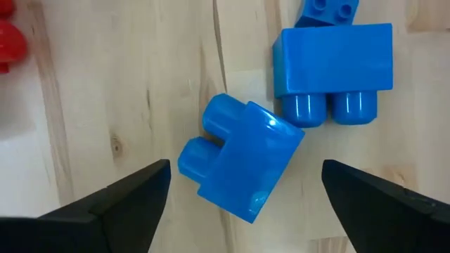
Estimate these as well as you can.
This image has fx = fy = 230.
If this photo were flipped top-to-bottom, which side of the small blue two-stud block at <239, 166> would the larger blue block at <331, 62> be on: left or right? Right
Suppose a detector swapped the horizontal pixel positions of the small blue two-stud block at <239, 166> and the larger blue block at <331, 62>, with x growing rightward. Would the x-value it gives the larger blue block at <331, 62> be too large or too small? Too small
